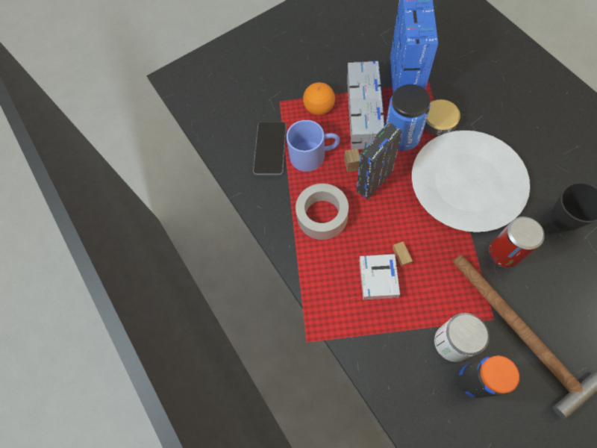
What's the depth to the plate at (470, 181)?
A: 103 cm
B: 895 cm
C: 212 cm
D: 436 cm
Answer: A
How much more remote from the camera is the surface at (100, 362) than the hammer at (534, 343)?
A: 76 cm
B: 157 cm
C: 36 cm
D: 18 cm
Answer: A
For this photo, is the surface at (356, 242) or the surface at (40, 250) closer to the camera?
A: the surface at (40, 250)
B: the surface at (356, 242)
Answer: B
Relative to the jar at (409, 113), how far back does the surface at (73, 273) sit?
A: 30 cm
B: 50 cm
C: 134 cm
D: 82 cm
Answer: D
